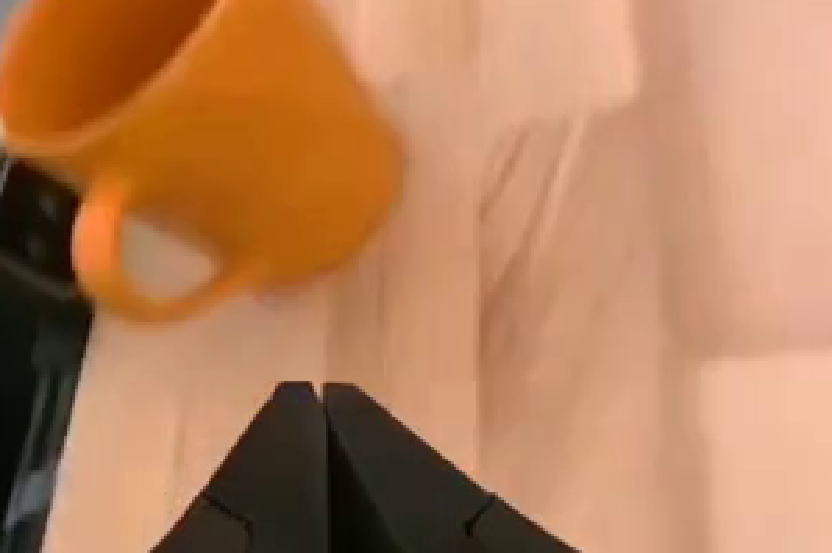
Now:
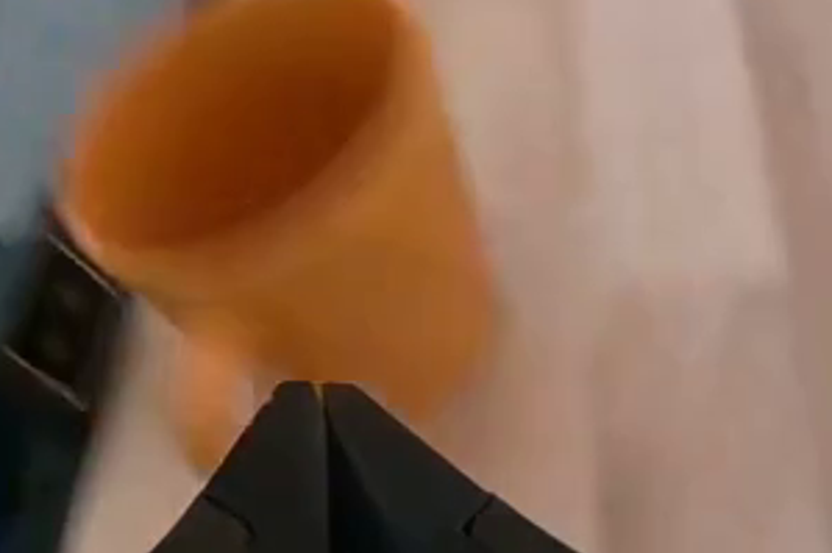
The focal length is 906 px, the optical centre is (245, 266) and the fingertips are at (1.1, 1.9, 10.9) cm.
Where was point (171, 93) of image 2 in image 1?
[73, 1]
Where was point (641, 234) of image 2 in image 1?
[521, 75]
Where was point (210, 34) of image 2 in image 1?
out of view
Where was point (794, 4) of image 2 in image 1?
out of view
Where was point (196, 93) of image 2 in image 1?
out of view
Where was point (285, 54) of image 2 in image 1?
out of view
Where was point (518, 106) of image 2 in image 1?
out of view
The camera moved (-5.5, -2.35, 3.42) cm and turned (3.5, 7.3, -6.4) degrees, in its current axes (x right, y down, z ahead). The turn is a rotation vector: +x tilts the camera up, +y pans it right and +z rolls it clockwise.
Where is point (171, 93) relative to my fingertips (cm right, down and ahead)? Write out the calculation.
Same point in image 1: (73, 1)
Lens distortion: small
Corrected for the turn = (73, 1) rotated by (-3.5, -7.3, 6.4) degrees = (-18, 29)
Parallax in x = -18 - 171 = -189 px
Pixels from centre = -18 - 245 = -263 px
Depth = (focal length * move right - pixels from centre * move ahead) / parallax = (906 * (-5.5) - (-263) * 3.42) / (-189) = (-4983 - (-899.46)) / (-189) = -4083.54 / (-189) = 21.6 cm
Right of the camera = (x - centre x) * depth / focal length = (171 - 245) * 21.6 / 906 = -1.8 cm
Down from the camera = (y - centre y) * depth / focal length = (93 - 266) * 21.6 / 906 = -4.1 cm
Offset = (right, down, depth) - fingertips = (-1.8, -4.1, 21.6) - (1.1, 1.9, 10.9) = (-2.9, -6.0, 10.7) cm
Is that point where the fingertips would close? no
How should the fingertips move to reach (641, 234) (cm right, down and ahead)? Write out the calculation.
Same point in image 1: (521, 75)
Lens distortion: small
Corrected for the turn = (521, 75) rotated by (-3.5, -7.3, 6.4) degrees = (413, 161)
Parallax in x = 413 - 641 = -228 px
Pixels from centre = 413 - 245 = 168 px
Depth = (focal length * move right - pixels from centre * move ahead) / parallax = (906 * (-5.5) - 168 * 3.42) / (-228) = (-4983 - 574.56) / (-228) = -5557.56 / (-228) = 24.4 cm
Right of the camera = (x - centre x) * depth / focal length = (641 - 245) * 24.4 / 906 = 10.7 cm
Down from the camera = (y - centre y) * depth / focal length = (234 - 266) * 24.4 / 906 = -0.9 cm
Offset = (right, down, depth) - fingertips = (10.7, -0.9, 24.4) - (1.1, 1.9, 10.9) = (9.6, -2.8, 13.5) cm
Is that point where the fingertips would close? no
